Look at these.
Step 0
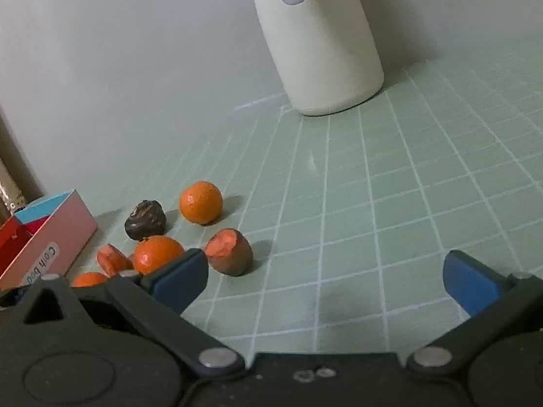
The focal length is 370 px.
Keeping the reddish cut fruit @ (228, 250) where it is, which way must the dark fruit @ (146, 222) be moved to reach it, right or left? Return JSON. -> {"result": "right"}
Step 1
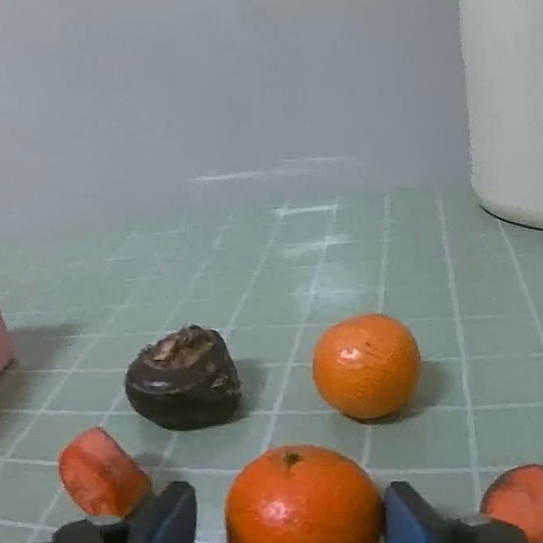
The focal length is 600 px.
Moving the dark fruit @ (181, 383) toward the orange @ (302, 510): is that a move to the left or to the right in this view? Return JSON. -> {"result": "right"}
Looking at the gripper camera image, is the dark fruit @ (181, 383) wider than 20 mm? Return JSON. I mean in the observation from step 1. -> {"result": true}
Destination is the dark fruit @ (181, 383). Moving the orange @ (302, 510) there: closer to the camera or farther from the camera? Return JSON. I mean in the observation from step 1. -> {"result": "farther"}
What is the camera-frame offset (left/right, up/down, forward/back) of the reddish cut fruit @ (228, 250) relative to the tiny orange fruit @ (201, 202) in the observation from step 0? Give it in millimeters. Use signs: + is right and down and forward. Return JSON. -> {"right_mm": 42, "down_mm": 23, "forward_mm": -71}
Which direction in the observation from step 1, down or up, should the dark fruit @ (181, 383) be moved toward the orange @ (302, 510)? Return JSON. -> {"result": "down"}
